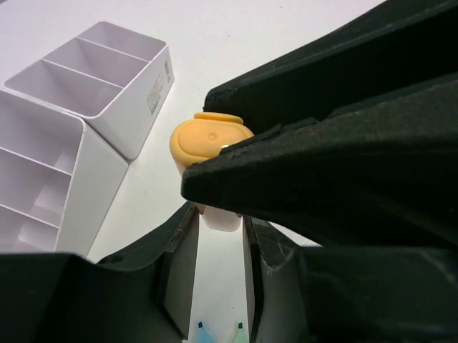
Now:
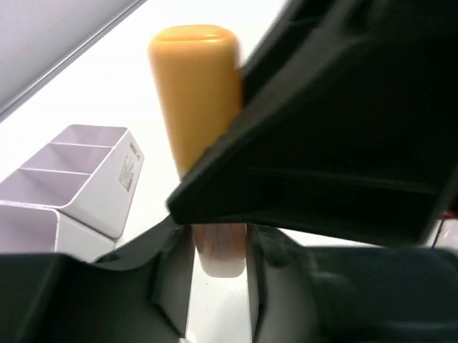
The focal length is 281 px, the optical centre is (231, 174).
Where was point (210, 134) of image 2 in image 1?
moved
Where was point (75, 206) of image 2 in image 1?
[102, 120]
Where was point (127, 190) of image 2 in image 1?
[151, 113]
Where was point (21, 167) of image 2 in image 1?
[44, 59]
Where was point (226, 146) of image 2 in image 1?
moved
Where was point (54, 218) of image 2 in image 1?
[79, 128]
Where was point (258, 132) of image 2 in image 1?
moved
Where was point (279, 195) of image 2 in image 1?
moved
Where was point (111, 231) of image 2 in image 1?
[128, 152]
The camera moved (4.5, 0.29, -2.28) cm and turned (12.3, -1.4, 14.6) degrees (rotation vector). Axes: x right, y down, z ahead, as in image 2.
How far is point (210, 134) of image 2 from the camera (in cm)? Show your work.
Match in image 1: it moved, so can't triangulate
Depth by eye ≈ 8.1 cm
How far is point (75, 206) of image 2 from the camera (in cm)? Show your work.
Match in image 1: (102, 120)
Lens distortion: small
Without the rotation = (102, 120) rotated by (-12.3, 1.4, -14.6) degrees = (109, 213)
Shift in x = 109 − 75 = 34 px
Pixels from centre = 109 − 231 = -122 px
Depth = (focal length × move right − pixels from centre × move ahead) / shift = (281 × 4.5 − (-122) × (-2.28)) / 34 = (1264.5 − 278.16) / 34 = 986.34 / 34 = 29.0 cm
